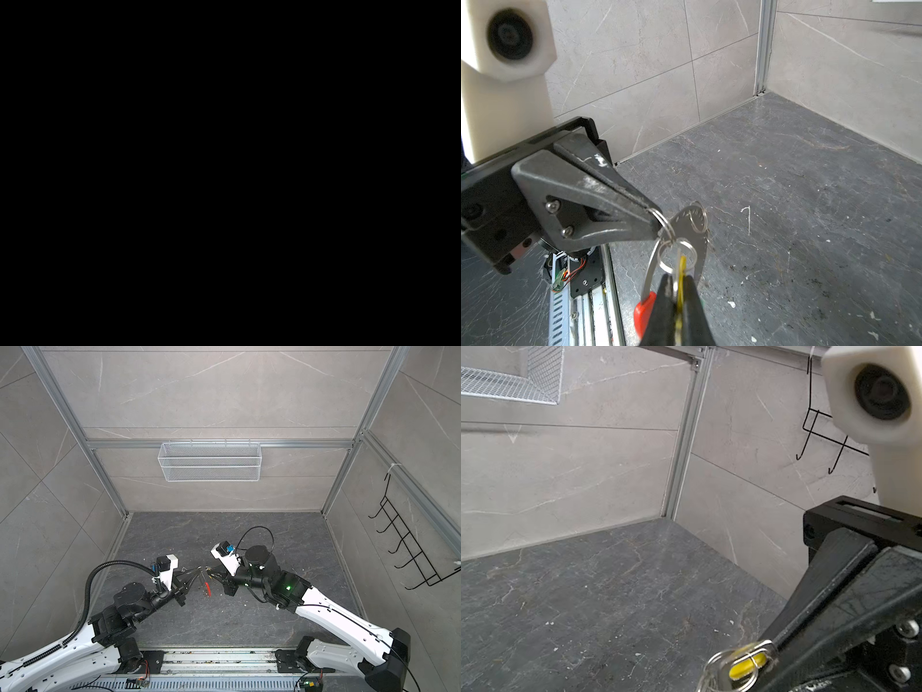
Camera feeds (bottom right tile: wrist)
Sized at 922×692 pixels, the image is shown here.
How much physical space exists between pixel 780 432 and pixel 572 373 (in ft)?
1.50

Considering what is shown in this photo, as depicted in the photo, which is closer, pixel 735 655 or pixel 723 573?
pixel 735 655

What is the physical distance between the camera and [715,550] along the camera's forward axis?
94.8 centimetres

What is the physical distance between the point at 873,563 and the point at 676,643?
1.544ft

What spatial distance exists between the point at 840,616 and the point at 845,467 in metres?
0.65

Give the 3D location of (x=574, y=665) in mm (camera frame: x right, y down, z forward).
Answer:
(-170, 199, 454)

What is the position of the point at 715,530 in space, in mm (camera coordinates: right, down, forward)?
(68, 34, 940)

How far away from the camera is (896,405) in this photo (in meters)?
0.10

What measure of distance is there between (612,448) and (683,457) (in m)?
0.24

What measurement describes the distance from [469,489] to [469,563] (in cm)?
12.5

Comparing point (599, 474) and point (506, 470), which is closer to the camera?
point (506, 470)

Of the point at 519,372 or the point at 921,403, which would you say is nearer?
the point at 921,403

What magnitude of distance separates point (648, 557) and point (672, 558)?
0.06 meters

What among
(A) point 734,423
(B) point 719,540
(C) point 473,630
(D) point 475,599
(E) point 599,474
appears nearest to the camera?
(C) point 473,630

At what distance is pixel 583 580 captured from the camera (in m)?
0.62

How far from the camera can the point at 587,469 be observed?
0.75 m

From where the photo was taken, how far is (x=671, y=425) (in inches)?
35.37

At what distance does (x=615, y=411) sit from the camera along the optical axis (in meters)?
0.75

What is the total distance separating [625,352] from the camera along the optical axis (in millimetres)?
711

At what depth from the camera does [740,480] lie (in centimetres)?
86.4

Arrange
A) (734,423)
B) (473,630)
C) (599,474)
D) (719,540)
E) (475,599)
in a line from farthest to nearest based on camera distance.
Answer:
(719,540), (734,423), (599,474), (475,599), (473,630)

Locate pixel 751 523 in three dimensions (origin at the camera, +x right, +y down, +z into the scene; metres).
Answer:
(0.159, 0.013, 0.858)

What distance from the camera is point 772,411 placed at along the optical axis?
781 millimetres
